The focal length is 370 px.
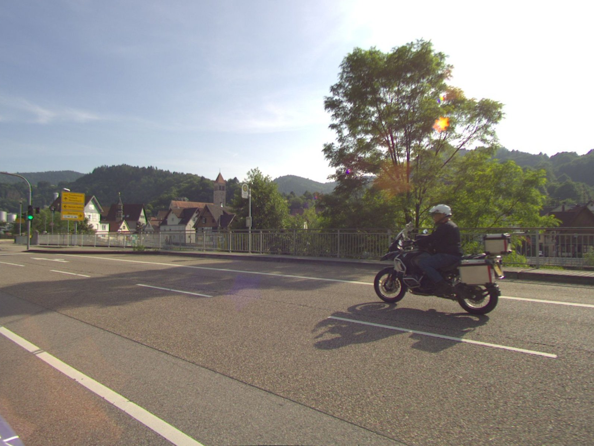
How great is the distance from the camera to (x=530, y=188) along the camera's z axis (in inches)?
599

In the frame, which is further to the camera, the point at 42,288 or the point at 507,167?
the point at 507,167

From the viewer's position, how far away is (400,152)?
18.4m

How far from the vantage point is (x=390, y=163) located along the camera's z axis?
818 inches

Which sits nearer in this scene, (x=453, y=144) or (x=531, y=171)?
(x=531, y=171)

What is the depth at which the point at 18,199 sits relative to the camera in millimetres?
40145

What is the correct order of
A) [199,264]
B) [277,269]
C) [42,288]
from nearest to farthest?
[42,288], [277,269], [199,264]

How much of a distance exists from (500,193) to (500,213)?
0.76 metres

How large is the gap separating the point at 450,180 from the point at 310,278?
11524 millimetres

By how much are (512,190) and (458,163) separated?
20.4 ft

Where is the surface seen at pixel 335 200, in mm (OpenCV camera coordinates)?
(1694, -985, 16742)

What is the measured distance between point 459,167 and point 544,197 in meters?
6.75

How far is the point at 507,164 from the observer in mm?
15666

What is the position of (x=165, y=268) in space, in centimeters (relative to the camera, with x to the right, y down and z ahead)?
(-487, 165, 1348)

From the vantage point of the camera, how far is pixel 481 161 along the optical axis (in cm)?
1768

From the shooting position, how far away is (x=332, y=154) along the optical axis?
754 inches

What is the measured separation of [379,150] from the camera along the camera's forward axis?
21.9m

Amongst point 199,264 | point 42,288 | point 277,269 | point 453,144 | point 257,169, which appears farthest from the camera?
point 257,169

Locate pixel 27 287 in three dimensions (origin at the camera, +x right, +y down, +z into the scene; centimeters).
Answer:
(-711, 164, 937)

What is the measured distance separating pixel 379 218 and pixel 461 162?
19.1ft

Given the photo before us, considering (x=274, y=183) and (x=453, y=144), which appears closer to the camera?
(x=453, y=144)

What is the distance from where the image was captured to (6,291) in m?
8.67

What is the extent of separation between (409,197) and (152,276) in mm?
10303
